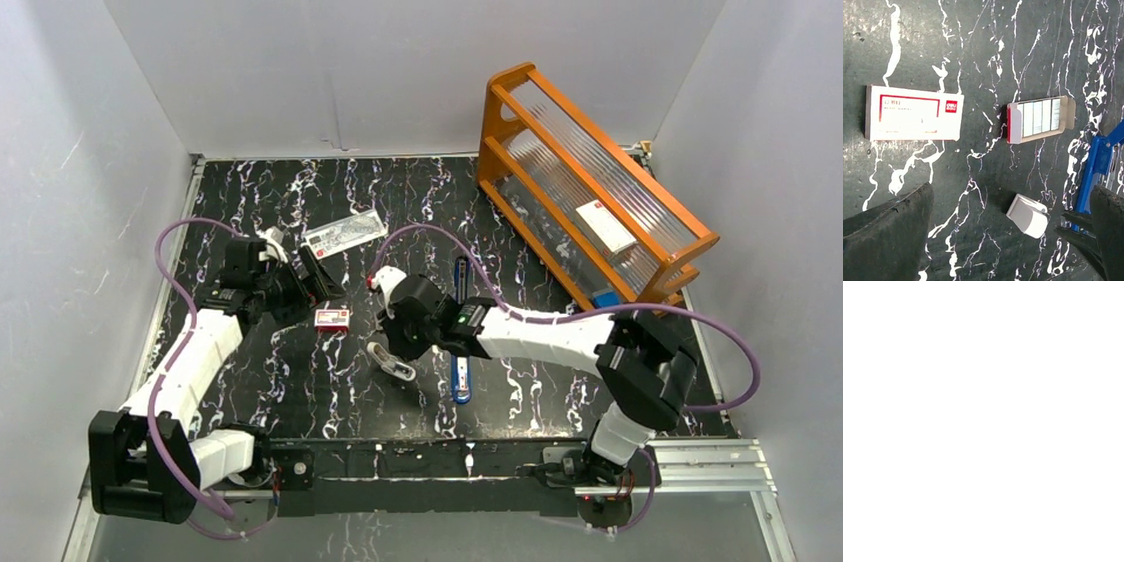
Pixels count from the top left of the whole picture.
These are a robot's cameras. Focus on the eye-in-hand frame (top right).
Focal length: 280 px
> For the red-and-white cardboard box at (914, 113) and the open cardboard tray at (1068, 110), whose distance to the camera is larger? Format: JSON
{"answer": "open cardboard tray"}
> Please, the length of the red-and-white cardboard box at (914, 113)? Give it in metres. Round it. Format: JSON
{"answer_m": 0.07}
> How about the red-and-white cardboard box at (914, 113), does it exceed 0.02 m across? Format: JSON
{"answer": true}
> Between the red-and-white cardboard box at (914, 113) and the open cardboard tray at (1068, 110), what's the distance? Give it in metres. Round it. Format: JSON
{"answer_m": 0.17}
